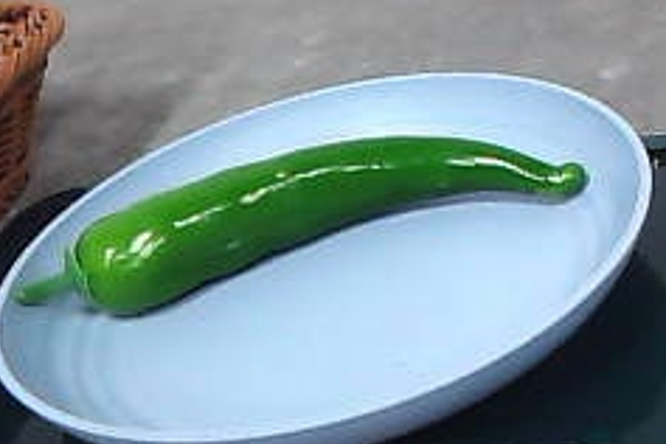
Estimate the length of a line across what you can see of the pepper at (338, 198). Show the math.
Real size ~ 16.0 cm
Edge pixels: (23, 284), (513, 151)
Size in the image = sqrt((513 - 23)**2 + (284 - 151)**2) = 508 px
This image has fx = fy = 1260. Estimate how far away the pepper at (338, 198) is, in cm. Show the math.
Distance = focal length * real size / size in the image = 1260 * 16.0 / 508 = 39.7 cm
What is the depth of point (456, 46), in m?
0.558
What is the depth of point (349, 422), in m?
0.307
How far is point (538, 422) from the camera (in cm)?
32.6
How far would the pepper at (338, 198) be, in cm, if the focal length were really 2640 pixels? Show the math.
Distance = focal length * real size / size in the image = 2640 * 16.0 / 508 = 83.1 cm
